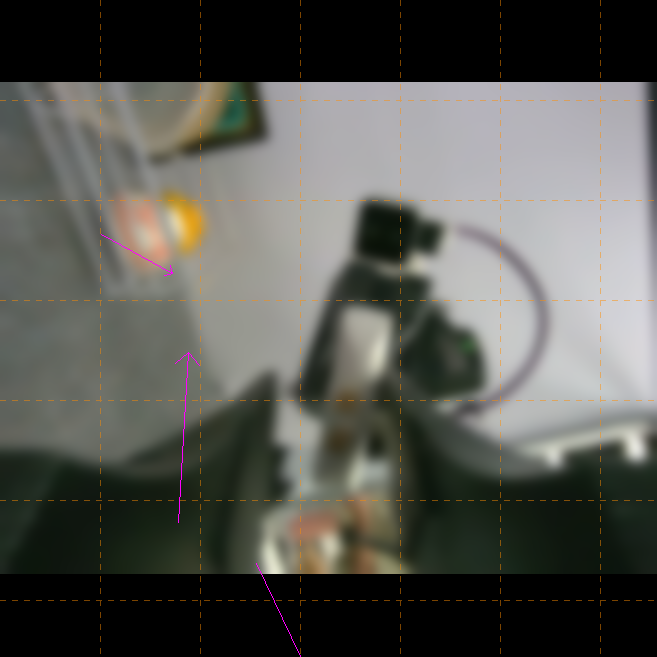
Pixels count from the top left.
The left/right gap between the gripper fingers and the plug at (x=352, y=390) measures 0.8 centimeters to the right.
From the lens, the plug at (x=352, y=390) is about 13.5 centimeters away.
